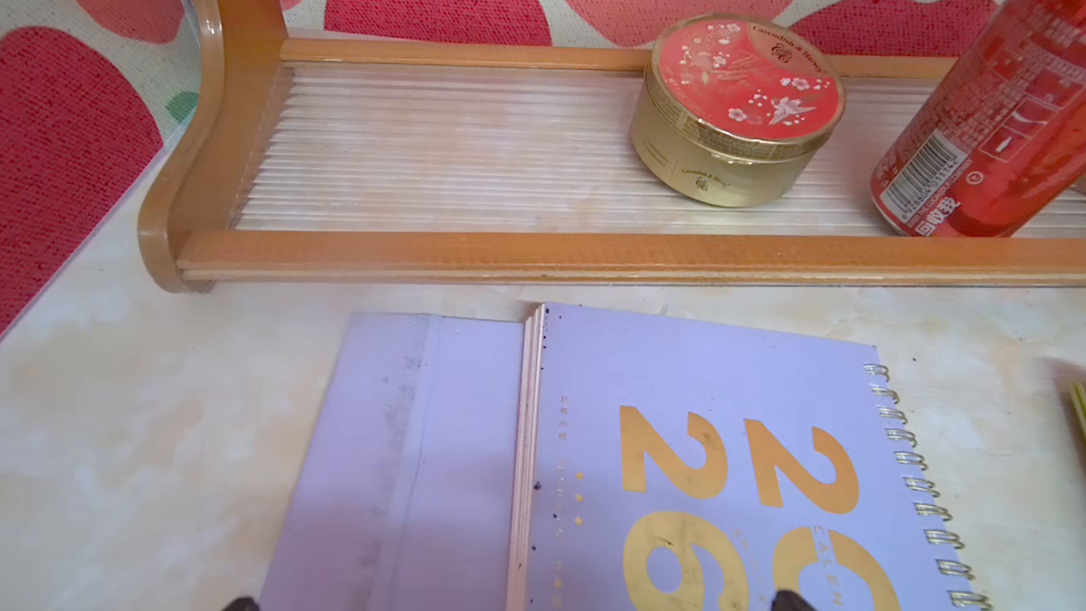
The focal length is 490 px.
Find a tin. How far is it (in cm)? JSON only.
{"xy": [738, 112], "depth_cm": 23.5}
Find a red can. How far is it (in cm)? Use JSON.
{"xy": [968, 146], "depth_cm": 20.7}
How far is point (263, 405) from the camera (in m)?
0.18
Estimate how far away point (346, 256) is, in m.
0.20
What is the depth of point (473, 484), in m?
0.17
